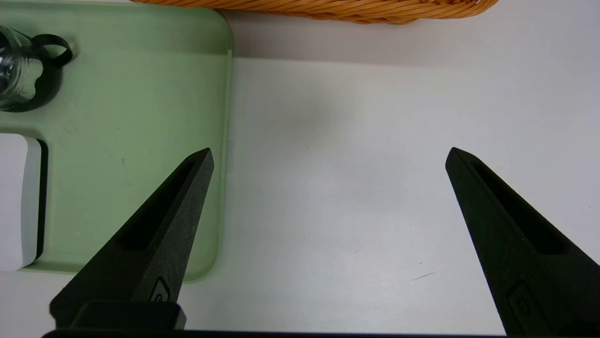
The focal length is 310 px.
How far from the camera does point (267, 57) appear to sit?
11.87 inches

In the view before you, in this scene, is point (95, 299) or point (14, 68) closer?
point (95, 299)

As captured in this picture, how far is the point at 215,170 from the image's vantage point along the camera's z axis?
303 mm

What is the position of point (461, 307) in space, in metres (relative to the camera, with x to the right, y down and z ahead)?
(0.154, 0.132, 0.292)

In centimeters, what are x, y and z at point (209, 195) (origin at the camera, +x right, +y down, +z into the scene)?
(-9.3, 2.5, 30.2)

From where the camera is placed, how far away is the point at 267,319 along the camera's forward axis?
0.300 m

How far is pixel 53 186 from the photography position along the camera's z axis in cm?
30.8

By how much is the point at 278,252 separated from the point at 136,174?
0.163m

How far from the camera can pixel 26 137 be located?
11.32 inches

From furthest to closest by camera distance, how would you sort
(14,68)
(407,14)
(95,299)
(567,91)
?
(567,91)
(14,68)
(407,14)
(95,299)

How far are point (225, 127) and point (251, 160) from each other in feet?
0.137

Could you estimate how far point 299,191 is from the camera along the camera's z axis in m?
0.299

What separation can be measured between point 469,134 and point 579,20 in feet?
0.493

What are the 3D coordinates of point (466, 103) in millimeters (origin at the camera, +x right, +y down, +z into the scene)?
(159, -65, 293)

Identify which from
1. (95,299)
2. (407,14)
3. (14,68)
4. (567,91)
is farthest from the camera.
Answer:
(567,91)

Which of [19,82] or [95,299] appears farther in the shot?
[19,82]

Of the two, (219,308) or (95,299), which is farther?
(219,308)

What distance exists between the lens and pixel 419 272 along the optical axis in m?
0.294

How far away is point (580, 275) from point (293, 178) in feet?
0.814

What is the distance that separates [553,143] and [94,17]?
47.3 cm

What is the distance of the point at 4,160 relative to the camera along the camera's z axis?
0.920ft

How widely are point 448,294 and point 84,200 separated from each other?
375 mm

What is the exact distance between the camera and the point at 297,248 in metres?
0.299
